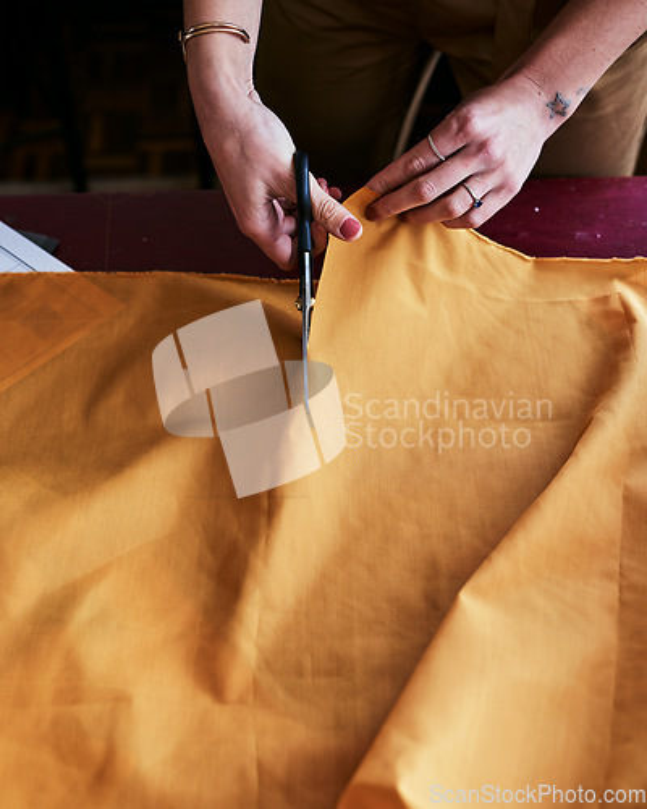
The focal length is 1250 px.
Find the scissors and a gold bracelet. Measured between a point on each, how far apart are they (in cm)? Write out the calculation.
Scissors: pixel (304, 256), depth ~ 97.4 cm
Gold bracelet: pixel (212, 31), depth ~ 105.5 cm
Offset across the image ~ 21.4 cm
Depth offset = 105.5 - 97.4 = 8.1 cm
Total distance = sqrt(offset across the image**2 + depth offset**2) = sqrt(21.4**2 + 8.1**2) = 22.9 cm
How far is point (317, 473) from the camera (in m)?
0.952
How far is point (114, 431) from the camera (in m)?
0.987
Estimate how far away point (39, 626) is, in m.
0.881
